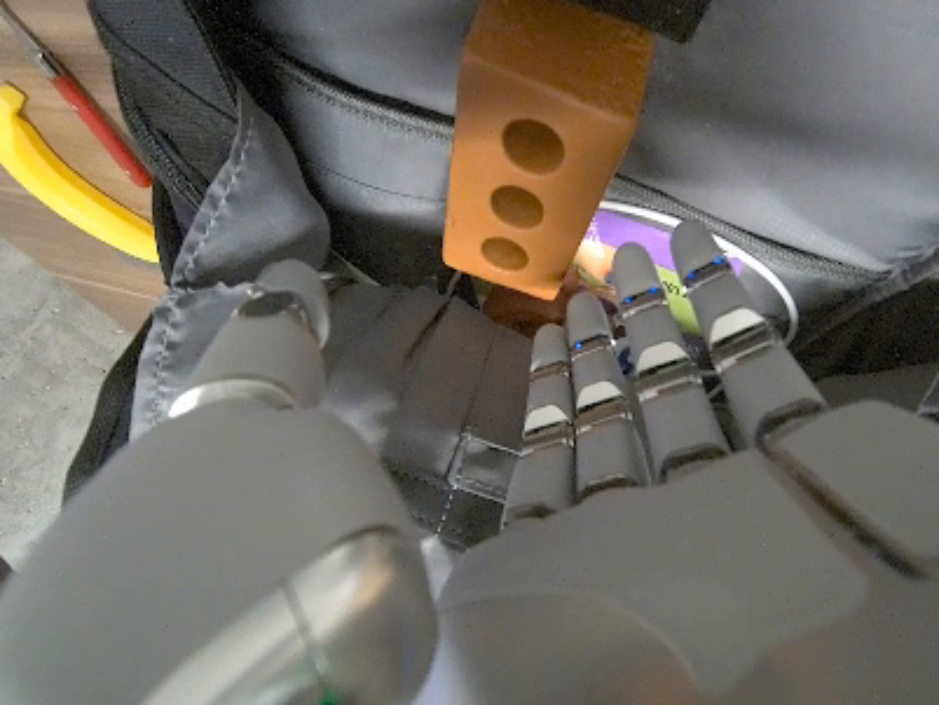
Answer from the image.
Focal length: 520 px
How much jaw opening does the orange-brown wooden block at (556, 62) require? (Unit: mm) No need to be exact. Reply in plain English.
The width of the orange-brown wooden block at (556, 62) is 51 mm.

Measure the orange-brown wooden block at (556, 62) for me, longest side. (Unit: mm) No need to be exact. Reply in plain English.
A ruler laid along the orange-brown wooden block at (556, 62) would read about 100 mm.

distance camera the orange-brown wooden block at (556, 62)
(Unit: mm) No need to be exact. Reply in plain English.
Relative to the camera, the orange-brown wooden block at (556, 62) sits at a depth of 148 mm.

